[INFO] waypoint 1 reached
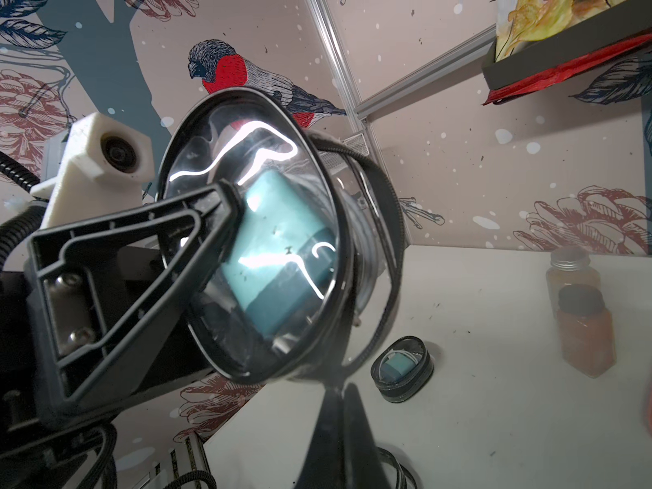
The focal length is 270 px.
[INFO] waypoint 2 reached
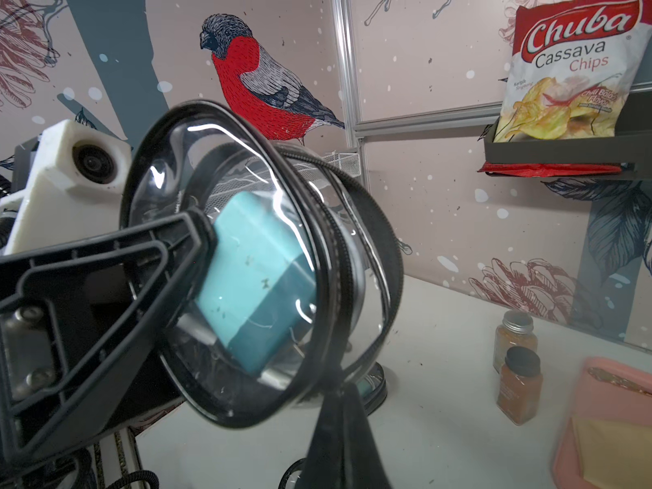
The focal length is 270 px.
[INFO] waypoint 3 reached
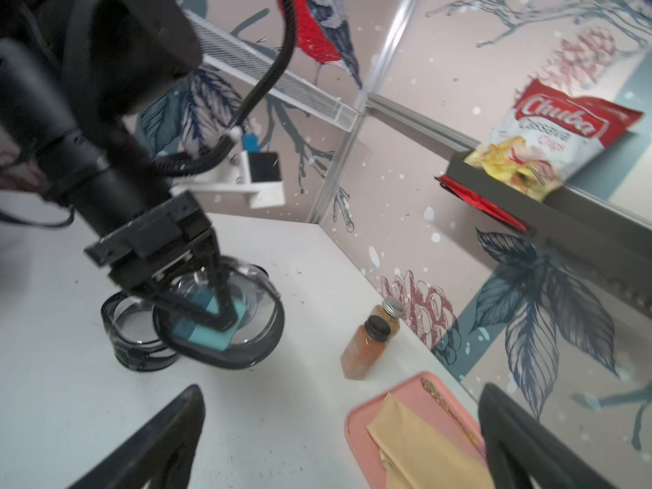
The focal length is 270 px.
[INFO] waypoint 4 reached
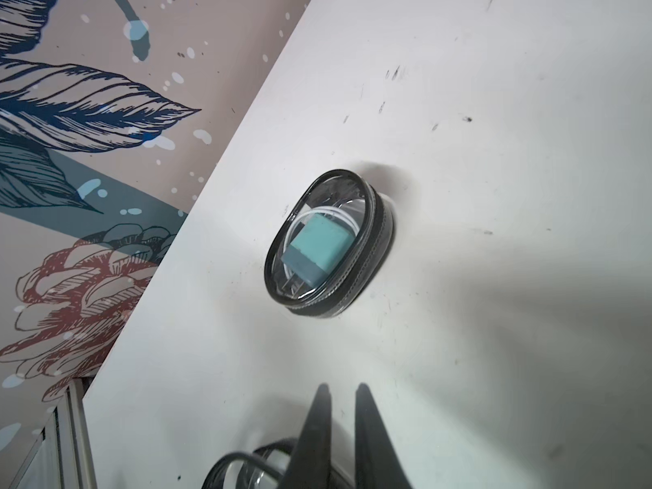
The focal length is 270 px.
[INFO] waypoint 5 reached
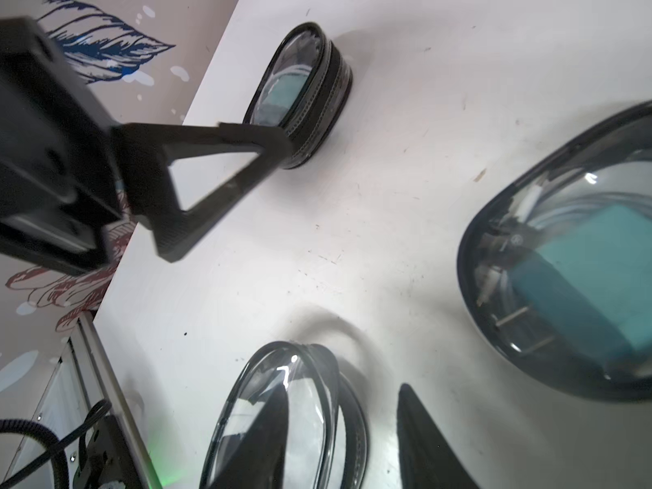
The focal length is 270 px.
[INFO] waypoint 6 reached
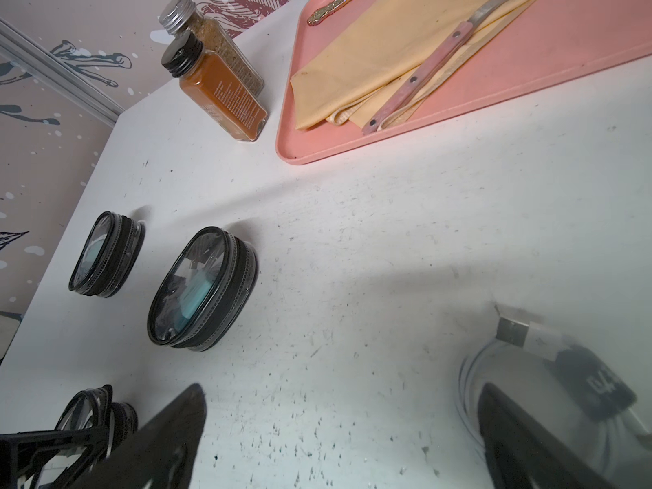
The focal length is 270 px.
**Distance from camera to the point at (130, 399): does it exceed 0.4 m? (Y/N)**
N

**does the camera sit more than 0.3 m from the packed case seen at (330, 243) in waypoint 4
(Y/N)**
N

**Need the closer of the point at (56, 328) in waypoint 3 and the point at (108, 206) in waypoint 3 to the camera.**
point at (108, 206) in waypoint 3

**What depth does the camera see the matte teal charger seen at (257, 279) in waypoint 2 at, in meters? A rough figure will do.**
0.09

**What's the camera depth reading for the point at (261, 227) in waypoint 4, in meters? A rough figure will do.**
0.29

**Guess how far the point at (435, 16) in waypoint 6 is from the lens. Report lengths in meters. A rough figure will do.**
0.24

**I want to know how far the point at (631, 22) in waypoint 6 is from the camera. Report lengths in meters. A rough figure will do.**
0.16

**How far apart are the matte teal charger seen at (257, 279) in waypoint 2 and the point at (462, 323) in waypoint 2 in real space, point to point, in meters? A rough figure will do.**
0.65

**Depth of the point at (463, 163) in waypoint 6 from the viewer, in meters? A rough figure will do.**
0.19

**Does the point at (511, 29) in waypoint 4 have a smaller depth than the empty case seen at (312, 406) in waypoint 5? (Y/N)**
N

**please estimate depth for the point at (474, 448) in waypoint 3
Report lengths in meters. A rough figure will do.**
0.46

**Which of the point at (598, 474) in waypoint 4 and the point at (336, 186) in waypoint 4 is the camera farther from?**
point at (336, 186) in waypoint 4

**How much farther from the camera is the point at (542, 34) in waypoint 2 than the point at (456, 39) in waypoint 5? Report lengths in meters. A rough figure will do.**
0.23

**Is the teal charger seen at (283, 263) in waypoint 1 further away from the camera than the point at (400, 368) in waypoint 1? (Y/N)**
N

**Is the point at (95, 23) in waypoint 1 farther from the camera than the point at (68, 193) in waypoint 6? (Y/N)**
N

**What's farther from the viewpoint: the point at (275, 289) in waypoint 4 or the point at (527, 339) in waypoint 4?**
point at (275, 289) in waypoint 4

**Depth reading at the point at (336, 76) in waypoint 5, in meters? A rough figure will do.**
0.21

